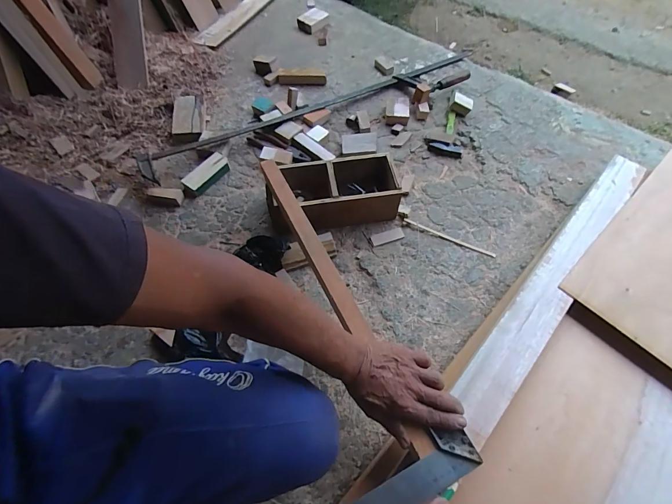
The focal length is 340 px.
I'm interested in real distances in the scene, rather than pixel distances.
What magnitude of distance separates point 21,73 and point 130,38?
0.32 m

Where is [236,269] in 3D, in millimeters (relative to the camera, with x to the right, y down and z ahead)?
(-93, 16, 313)

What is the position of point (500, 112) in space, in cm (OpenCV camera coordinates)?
(48.2, -41.0, 99.2)

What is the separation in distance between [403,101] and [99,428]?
3.294 feet

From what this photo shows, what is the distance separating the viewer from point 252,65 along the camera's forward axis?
1.08 m

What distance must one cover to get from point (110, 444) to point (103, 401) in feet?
0.14

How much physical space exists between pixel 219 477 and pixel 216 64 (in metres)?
1.15

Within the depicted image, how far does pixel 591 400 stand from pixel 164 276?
648 mm

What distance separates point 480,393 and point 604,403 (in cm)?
20.8

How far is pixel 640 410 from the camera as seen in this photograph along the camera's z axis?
53.3 cm

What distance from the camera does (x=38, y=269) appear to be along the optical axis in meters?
0.19

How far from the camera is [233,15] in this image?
4.097 ft

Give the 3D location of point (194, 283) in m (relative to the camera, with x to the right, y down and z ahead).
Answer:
(-0.117, 0.025, 0.278)

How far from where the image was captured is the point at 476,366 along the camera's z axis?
1.795 ft

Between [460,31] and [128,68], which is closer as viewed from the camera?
[128,68]

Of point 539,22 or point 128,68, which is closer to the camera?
point 128,68

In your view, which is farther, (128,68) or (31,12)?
(128,68)

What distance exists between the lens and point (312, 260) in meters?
0.58

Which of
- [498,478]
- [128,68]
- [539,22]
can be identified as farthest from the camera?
[539,22]

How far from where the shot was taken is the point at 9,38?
34.36 inches

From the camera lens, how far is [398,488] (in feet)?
1.40

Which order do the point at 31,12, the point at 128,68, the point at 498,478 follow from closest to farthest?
1. the point at 498,478
2. the point at 31,12
3. the point at 128,68

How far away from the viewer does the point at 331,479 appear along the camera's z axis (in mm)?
558
